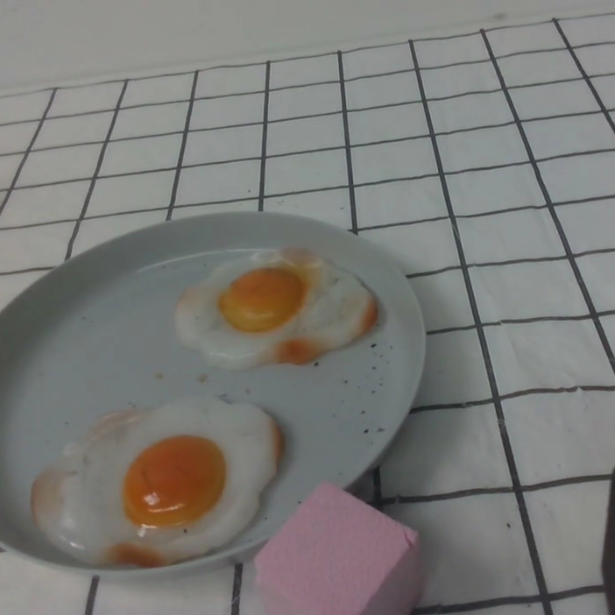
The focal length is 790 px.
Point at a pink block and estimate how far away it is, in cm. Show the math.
Location: (339, 564)
Edge pixels: (256, 557), (421, 557)
Size in the image = 421 - 256 = 165 px
Actual size ≈ 4.5 cm
Depth = focal length * actual size / size in the image = 790 * 4.5 / 165 = 21.5 cm
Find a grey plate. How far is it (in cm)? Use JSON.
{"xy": [55, 350], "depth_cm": 33.9}
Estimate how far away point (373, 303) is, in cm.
33.4
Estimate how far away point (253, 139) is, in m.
0.457
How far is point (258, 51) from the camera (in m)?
0.531
